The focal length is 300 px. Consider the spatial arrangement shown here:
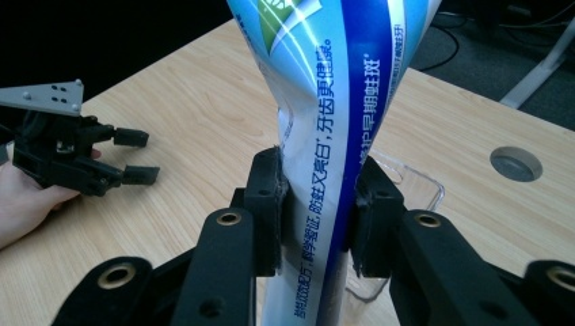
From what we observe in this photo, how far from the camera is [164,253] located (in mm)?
308

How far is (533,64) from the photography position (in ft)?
4.295

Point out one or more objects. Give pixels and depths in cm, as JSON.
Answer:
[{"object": "blue-and-white toothpaste tube", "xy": [339, 136], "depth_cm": 6.9}]

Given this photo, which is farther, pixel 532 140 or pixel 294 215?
pixel 532 140

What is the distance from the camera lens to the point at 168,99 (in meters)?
0.467

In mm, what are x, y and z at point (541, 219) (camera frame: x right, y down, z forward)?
(246, 55, 282)

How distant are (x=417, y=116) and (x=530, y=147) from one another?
0.127 meters

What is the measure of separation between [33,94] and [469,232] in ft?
1.409

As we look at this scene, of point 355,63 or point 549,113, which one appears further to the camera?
point 549,113

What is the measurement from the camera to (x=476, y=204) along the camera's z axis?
0.983ft

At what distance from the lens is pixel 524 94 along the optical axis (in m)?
1.167

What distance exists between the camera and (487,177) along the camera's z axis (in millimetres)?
317

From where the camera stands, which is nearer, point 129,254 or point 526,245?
point 526,245

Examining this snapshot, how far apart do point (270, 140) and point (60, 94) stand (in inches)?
8.94

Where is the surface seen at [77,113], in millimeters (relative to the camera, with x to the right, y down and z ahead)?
(-199, -47, 279)

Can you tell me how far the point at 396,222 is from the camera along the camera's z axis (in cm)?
7.5

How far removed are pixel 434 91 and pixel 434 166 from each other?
131 mm

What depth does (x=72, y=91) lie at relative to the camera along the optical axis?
0.295m
